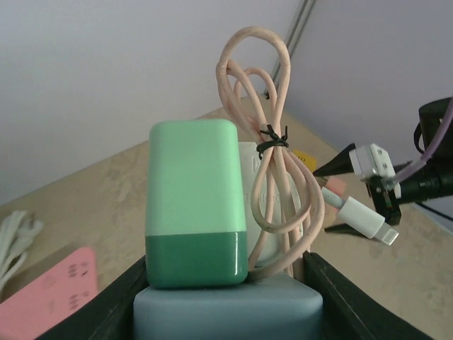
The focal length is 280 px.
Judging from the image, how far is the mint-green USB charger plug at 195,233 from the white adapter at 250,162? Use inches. 1.9
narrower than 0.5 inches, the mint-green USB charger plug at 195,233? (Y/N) N
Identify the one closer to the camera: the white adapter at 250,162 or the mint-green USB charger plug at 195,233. mint-green USB charger plug
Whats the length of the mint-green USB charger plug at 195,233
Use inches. 1.8
